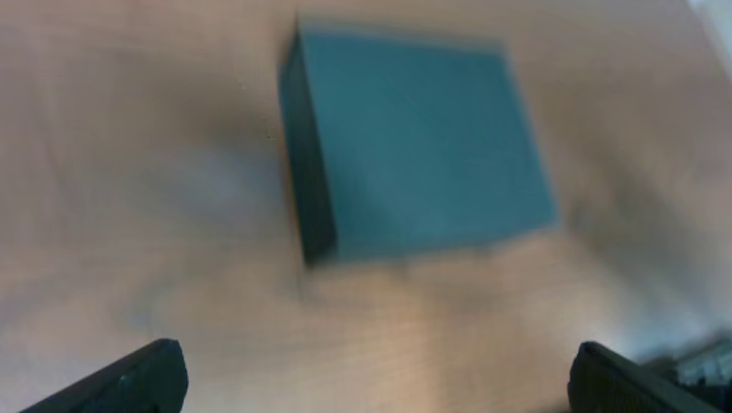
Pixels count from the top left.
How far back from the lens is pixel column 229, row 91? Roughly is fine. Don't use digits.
Fifteen inches
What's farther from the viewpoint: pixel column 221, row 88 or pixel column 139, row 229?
Pixel column 221, row 88
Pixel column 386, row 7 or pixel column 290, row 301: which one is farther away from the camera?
Pixel column 386, row 7
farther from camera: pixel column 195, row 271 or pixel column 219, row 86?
Pixel column 219, row 86
